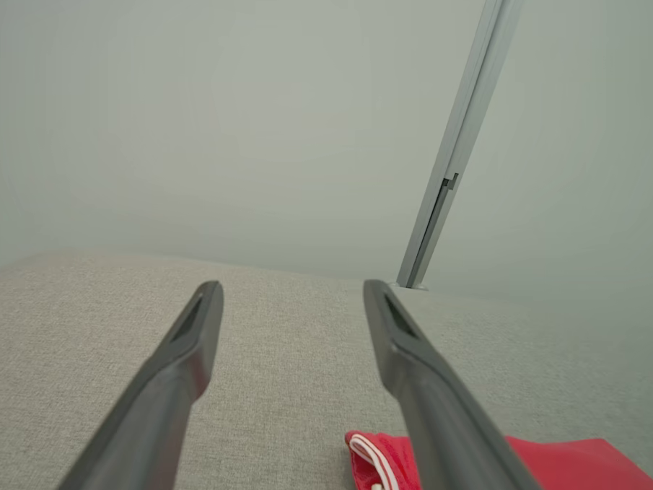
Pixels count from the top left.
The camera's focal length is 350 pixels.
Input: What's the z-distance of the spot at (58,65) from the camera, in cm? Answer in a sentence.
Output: The estimated depth of the spot at (58,65) from the camera is 59.0 centimetres.
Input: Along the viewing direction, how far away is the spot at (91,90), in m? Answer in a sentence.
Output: The spot at (91,90) is at a depth of 0.612 metres.
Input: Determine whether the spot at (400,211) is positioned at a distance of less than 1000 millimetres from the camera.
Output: yes
